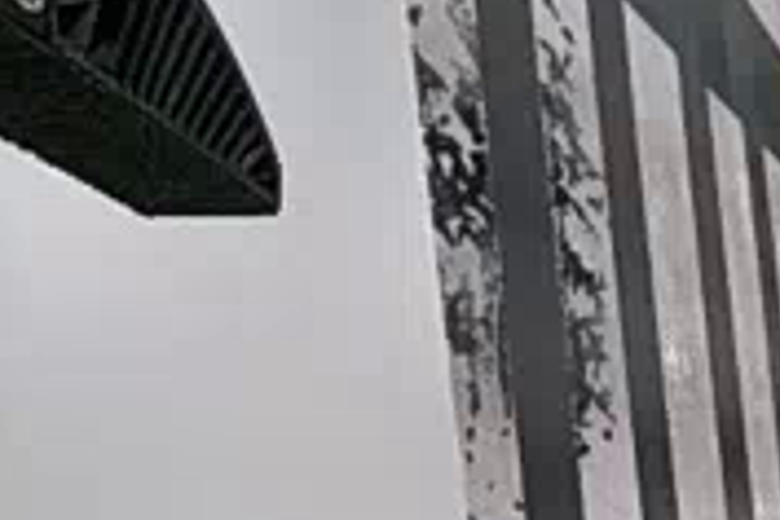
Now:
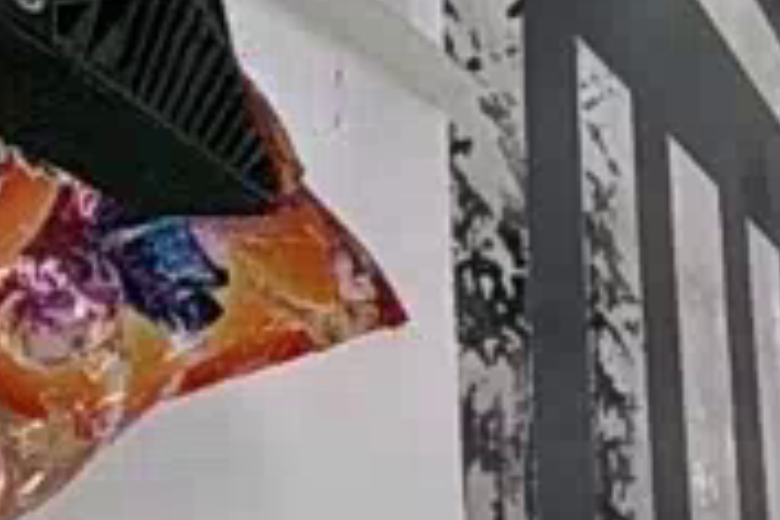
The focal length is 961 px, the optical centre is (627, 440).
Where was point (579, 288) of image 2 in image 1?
[540, 165]
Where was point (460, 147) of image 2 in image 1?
[410, 13]
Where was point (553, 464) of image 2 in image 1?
[524, 344]
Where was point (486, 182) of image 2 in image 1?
[438, 53]
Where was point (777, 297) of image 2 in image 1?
[741, 169]
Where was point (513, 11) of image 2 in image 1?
out of view
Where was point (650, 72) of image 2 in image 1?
out of view
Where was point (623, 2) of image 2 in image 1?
out of view
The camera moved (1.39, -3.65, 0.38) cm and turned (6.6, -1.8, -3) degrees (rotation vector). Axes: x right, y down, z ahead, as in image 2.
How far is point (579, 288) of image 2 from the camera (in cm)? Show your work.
Same point in image 1: (540, 165)
Lens distortion: small
With the camera's turn undone = (540, 165) rotated by (-6.6, 1.8, 3) degrees = (583, 279)
Disparity in y = 279 - 288 = -9 px, too small to triangulate
Estimated depth ≈ 273.0 cm
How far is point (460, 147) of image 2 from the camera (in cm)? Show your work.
Same point in image 1: (410, 13)
Lens distortion: small
With the camera's turn undone = (410, 13) rotated by (-6.6, 1.8, 3) degrees = (469, 132)
Disparity in y = 132 - 147 = -15 px
Pixels from centre = 132 - 440 = -308 px
Depth = (focal length * move down - pixels from centre * move ahead) / disparity = (961 * (-3.65) - (-308) * 0.38) / (-15) = (-3507.65 - (-117.04)) / (-15) = -3390.61 / (-15) = 226.0 cm
